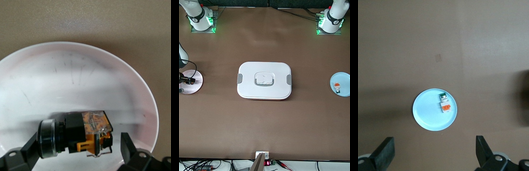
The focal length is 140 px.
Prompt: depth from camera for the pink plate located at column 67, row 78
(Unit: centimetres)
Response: 13.8

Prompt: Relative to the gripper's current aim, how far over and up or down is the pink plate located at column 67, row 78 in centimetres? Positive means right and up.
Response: (-1.5, 7.0)

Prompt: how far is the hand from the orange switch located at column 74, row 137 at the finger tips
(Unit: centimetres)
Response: 4.5

